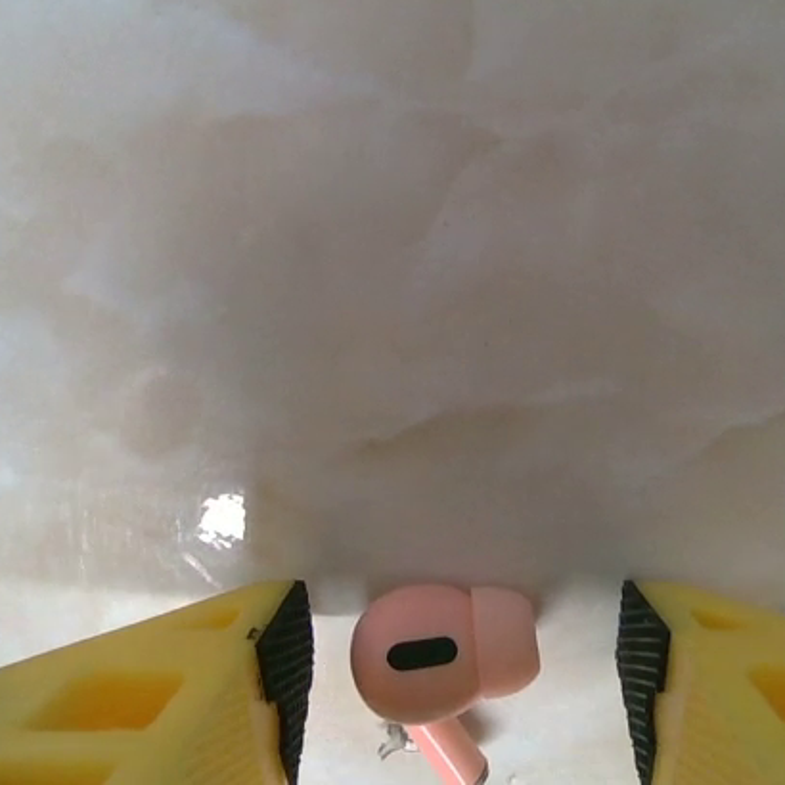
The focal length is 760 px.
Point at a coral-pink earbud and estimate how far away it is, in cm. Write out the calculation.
Position in the image: (437, 650)
Edge pixels: (359, 624), (501, 696)
Span in the image = √((501 - 359)² + (696 - 624)²) = 159 px
Physical span ≈ 1.9 cm
Depth = focal length · physical span / span in the image = 760 · 1.9 / 159 = 9.1 cm
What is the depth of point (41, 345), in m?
0.090
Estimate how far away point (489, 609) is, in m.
0.088
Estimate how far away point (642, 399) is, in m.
0.084
